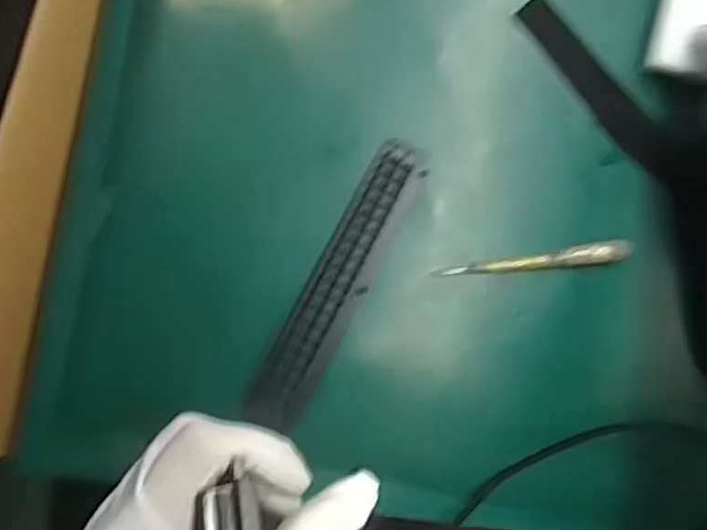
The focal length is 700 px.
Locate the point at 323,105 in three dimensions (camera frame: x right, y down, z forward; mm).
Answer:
(-25, -136, 591)

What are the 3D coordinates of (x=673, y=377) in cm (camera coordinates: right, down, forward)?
(26.4, 9.3, 56.2)

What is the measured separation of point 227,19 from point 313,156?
132 mm

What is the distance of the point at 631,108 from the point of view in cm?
55.1

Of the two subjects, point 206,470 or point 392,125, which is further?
point 392,125

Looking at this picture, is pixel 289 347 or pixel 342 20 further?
pixel 342 20

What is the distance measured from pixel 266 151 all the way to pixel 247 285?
0.370 feet

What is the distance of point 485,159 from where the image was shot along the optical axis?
0.586m

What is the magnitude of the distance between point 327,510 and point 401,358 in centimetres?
34.9

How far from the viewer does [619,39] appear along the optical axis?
0.558 metres

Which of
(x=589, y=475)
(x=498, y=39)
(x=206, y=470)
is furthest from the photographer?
(x=498, y=39)

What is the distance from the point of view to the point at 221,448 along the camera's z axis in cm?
24.6

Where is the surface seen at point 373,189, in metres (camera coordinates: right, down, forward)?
(0.016, -0.058, 0.532)

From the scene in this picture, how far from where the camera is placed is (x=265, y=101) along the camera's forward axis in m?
0.584

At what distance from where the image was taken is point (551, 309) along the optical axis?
0.589 m

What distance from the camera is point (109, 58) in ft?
1.813

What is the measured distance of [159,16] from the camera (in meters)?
0.562

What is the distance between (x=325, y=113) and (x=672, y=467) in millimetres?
387

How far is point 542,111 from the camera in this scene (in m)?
0.573

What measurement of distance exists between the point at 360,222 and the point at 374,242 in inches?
0.71

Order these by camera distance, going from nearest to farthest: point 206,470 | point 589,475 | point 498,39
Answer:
point 206,470, point 589,475, point 498,39

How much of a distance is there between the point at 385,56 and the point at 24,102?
315 mm
